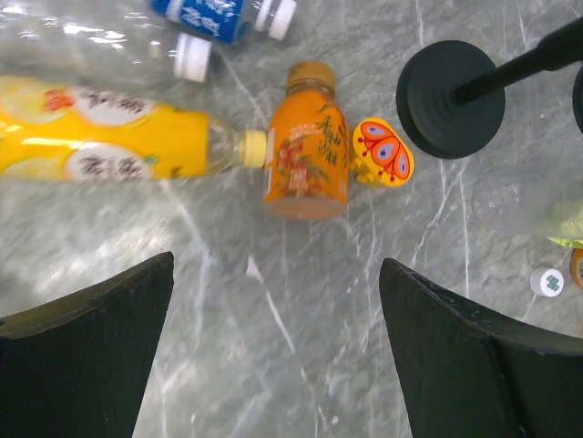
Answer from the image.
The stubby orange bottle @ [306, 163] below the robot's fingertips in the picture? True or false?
False.
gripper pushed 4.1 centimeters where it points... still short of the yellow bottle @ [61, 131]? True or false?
true
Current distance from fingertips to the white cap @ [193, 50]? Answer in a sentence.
The gap between the jaw tips and the white cap @ [193, 50] is about 18.3 centimeters.
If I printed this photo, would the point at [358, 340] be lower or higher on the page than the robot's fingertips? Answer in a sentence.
The point at [358, 340] is lower in the photo.
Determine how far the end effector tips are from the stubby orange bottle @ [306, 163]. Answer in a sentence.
From the fingertips, the distance to the stubby orange bottle @ [306, 163] comes to 11.2 centimeters.
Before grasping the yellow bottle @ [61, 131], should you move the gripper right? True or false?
false
